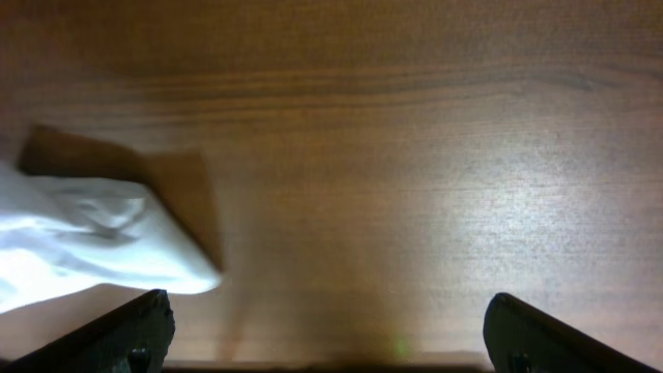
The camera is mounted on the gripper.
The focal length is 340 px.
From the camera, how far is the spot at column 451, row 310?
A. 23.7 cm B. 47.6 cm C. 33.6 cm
C
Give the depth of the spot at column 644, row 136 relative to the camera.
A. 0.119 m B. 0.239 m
B
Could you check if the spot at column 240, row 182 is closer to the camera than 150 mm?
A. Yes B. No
B
